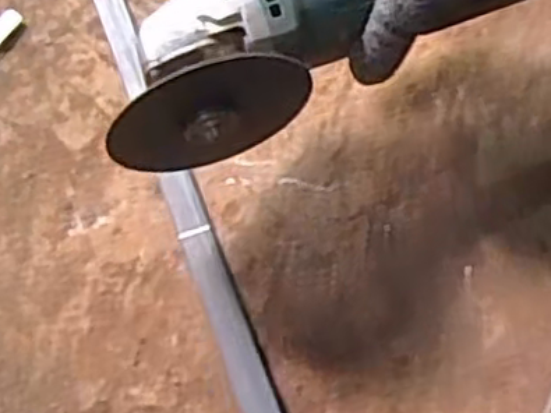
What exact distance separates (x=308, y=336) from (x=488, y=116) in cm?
16.6

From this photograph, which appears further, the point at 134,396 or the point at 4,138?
the point at 4,138

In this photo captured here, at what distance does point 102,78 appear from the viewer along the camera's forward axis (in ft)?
1.822

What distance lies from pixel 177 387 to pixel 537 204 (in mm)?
220

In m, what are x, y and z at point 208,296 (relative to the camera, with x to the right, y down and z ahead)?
(-0.036, 0.049, 0.498)

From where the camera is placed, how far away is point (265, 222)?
51.1 cm

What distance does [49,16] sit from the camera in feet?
1.897

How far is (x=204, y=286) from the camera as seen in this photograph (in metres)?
0.501

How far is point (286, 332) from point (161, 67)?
157 millimetres

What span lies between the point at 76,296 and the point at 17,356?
0.044 metres

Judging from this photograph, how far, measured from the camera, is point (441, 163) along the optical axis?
51.6cm

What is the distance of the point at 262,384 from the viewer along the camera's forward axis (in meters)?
0.477

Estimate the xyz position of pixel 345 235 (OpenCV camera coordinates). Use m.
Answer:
(0.039, 0.016, 0.506)

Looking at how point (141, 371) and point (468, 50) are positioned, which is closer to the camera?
point (141, 371)

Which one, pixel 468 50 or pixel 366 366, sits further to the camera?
pixel 468 50

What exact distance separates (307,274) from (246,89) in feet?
0.408

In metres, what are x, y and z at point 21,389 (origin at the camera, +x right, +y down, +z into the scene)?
(-0.135, 0.098, 0.490)

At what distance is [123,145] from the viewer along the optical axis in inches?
17.17

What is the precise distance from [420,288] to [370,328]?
3.5 centimetres

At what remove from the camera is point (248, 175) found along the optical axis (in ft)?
1.722

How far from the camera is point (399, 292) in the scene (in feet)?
1.621
